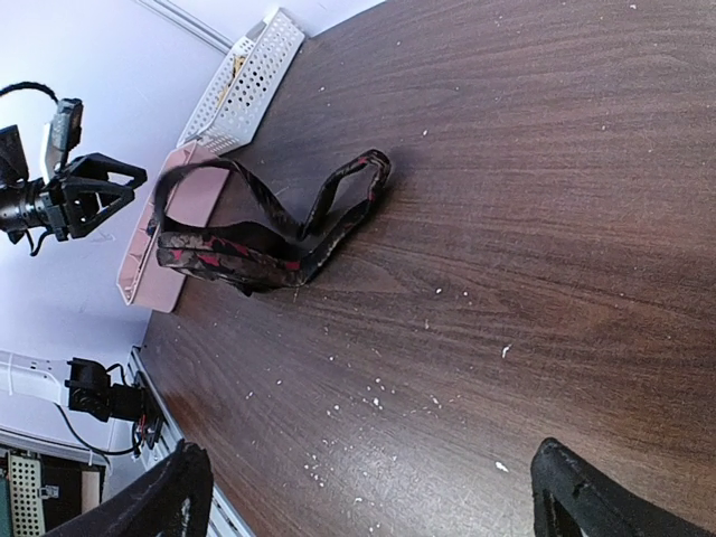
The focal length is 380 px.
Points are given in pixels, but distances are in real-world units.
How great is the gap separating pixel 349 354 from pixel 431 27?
0.371m

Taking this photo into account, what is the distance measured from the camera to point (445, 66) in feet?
1.104

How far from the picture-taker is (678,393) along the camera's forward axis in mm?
135

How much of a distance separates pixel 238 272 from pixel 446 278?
18.9 centimetres

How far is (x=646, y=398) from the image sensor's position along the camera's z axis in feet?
0.479

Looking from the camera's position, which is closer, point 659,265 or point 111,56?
point 659,265

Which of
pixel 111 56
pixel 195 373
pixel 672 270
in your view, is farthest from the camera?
pixel 111 56

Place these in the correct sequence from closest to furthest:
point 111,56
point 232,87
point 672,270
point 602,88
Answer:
point 672,270
point 602,88
point 232,87
point 111,56

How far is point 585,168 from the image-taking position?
21.0 centimetres

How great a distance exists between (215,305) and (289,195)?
0.184 m

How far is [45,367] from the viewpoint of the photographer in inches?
17.35

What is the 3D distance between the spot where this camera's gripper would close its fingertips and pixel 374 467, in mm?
173

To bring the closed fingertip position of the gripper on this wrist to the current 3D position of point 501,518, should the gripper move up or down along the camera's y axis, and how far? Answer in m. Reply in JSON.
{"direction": "down", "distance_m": 0.088}

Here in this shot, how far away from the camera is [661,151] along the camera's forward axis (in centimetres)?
17.4

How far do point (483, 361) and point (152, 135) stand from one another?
2.652 ft

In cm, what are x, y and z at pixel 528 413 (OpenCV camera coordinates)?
(9.2, 8.2, 18.7)

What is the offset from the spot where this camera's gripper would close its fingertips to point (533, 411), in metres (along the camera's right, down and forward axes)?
(0.092, 0.026, 0.094)

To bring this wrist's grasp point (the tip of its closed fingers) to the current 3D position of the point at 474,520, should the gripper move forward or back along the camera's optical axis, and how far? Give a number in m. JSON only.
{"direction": "forward", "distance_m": 0.089}

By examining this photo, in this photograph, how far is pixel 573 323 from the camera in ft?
0.617

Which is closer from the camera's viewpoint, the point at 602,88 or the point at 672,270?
the point at 672,270

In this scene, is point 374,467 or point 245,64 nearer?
point 374,467

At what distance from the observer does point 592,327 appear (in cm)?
17.9

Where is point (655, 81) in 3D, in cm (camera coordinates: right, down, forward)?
(20.0, -12.7, 18.5)

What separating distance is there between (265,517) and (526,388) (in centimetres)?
26.6

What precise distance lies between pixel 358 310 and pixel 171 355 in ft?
1.355

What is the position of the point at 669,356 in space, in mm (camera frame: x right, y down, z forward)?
(154, 45, 144)

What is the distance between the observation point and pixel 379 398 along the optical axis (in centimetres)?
26.1
